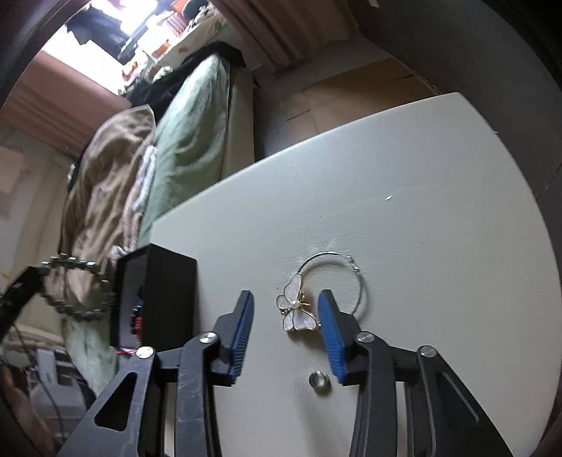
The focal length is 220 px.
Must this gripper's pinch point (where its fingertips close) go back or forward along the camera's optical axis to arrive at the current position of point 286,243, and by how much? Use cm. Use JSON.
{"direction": "forward", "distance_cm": 3.7}

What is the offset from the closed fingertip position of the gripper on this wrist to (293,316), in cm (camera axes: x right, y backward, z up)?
(0.5, -1.6, -1.5)

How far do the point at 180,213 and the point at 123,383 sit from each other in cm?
24.8

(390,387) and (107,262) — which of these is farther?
(107,262)

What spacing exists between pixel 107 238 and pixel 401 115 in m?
0.510

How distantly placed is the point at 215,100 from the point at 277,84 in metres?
0.695

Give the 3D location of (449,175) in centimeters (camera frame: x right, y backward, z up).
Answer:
(11.4, -11.2, 4.6)

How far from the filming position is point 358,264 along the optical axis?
133 mm

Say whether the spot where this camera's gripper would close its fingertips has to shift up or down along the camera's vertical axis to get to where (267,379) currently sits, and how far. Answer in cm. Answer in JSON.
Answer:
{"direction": "down", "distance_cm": 6.6}

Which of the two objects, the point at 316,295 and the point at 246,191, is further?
the point at 246,191

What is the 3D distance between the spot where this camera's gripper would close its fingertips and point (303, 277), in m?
0.027

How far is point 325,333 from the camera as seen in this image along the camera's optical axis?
95mm

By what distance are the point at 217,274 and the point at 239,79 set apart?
109.7cm

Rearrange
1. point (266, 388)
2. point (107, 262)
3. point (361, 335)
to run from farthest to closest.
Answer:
point (107, 262) > point (266, 388) > point (361, 335)

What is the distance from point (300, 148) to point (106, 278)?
399mm

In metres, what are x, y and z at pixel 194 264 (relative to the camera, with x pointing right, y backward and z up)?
(-0.093, -0.212, -0.024)

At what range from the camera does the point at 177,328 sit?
17.3cm

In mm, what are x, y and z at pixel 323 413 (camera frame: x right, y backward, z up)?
(26, -110, -114)

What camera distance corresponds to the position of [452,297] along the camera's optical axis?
95 millimetres

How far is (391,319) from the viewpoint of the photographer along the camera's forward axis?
112 mm

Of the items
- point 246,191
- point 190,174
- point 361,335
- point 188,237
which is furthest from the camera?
point 190,174

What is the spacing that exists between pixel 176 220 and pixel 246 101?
2.857 ft

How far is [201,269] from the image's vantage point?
208 mm

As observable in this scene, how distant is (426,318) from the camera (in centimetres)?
10.0

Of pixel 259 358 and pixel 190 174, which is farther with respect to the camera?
pixel 190 174

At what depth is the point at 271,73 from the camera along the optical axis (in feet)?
3.714

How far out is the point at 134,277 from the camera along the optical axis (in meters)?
0.227
